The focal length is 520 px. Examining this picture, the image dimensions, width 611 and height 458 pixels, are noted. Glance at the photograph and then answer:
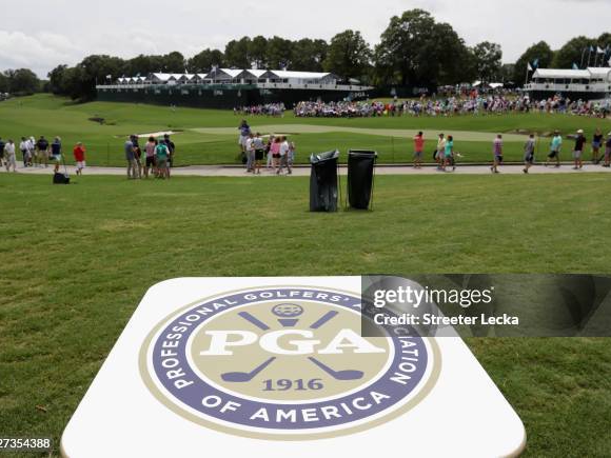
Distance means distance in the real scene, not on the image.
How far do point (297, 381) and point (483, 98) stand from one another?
68662mm

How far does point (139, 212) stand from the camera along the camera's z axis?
11.1 meters

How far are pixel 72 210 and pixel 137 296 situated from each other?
6.63 meters

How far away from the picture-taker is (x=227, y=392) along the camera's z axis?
10.1ft

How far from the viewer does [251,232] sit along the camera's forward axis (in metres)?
8.82

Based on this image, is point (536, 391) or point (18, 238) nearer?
point (536, 391)

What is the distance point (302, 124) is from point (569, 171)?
3289 centimetres

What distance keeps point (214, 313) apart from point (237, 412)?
1.40m

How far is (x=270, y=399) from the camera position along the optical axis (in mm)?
3017

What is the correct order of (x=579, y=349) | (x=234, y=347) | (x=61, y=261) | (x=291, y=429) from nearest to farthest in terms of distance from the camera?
(x=291, y=429), (x=234, y=347), (x=579, y=349), (x=61, y=261)

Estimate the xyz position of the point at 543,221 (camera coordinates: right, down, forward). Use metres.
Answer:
(4.46, -0.14, 9.69)

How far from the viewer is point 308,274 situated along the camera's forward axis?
629 centimetres

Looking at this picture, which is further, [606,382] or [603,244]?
[603,244]

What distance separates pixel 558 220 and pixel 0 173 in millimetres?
23235

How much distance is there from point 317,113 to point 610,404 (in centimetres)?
6155

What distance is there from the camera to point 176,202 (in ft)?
41.7

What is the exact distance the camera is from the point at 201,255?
733cm

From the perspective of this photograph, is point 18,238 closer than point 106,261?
No

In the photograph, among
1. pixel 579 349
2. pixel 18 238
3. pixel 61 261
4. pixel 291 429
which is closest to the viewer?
pixel 291 429

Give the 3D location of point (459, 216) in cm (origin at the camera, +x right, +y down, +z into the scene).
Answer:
(308, -25, 1029)

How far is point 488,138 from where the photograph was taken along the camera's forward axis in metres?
37.8

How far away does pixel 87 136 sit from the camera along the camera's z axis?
44.1 meters

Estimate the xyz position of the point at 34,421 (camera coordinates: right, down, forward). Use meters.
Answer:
(-1.83, 1.30, 3.46)
